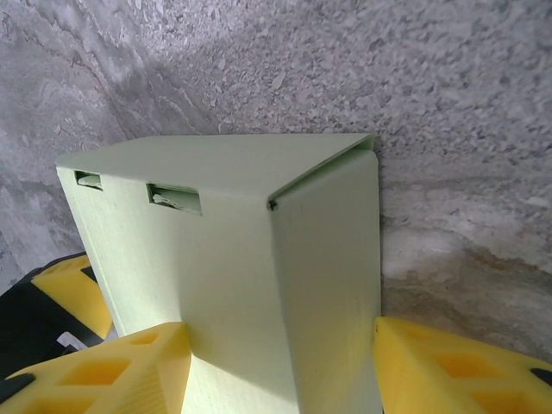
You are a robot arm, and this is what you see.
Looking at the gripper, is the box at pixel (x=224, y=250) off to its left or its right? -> left
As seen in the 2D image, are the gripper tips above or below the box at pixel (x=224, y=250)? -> below
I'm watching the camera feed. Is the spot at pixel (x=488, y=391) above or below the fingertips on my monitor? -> below
